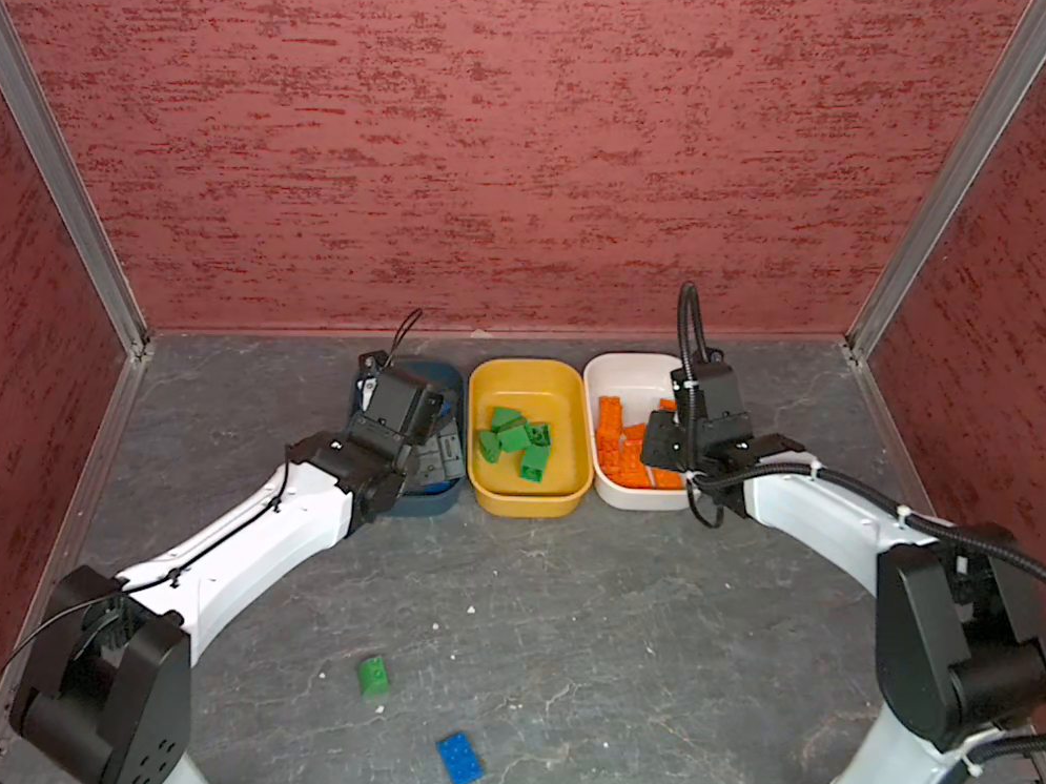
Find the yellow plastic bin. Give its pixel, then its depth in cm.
(550, 393), 113.7 cm
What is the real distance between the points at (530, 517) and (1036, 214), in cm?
71.1
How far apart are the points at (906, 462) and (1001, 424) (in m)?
0.20
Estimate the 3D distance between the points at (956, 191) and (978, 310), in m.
0.17
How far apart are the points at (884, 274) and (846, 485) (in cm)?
70.6
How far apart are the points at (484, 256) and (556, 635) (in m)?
0.55
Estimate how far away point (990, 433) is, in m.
0.98
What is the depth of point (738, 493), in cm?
69.2
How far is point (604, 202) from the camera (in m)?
1.07
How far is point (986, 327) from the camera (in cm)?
98.5
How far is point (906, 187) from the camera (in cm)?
104.5
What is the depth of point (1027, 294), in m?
0.91
